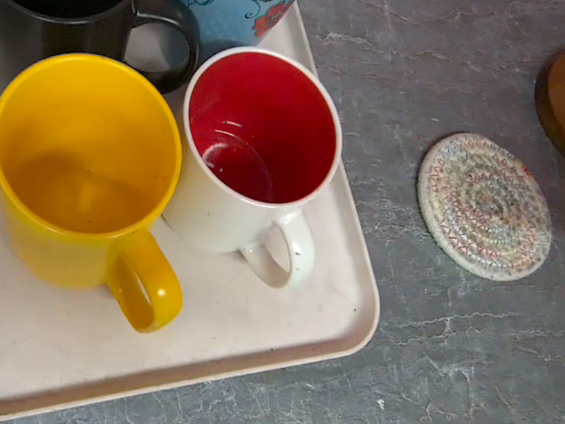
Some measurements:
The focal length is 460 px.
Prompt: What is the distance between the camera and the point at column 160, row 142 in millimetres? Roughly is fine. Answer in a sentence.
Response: Its depth is about 212 millimeters.

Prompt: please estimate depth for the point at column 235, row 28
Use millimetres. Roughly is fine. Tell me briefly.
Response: Roughly 272 millimeters from the viewpoint.

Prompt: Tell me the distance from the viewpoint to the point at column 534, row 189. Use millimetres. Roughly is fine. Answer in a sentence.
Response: It's roughly 435 millimeters from the lens.

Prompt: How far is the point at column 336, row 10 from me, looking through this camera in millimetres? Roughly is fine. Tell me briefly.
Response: About 419 millimeters.

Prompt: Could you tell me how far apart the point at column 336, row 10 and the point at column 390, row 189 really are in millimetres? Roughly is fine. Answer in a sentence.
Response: My estimate is 146 millimeters.

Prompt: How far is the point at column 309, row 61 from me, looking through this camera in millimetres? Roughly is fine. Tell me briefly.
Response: Somewhere near 369 millimeters.

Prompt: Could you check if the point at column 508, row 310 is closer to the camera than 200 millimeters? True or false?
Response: False.

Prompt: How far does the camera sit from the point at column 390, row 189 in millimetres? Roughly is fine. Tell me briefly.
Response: Roughly 382 millimeters.

